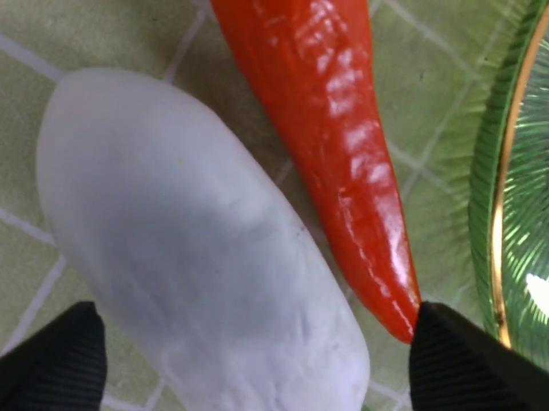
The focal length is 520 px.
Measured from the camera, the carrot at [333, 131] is 15 cm away.
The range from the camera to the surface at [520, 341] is 23 cm.
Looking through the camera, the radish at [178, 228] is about 11 cm away.
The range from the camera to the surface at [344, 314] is 14 cm.
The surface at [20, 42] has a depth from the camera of 13 cm.
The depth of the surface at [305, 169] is 16 cm.
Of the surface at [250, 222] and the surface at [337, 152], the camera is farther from the surface at [337, 152].
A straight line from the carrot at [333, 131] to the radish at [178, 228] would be 6 cm long.
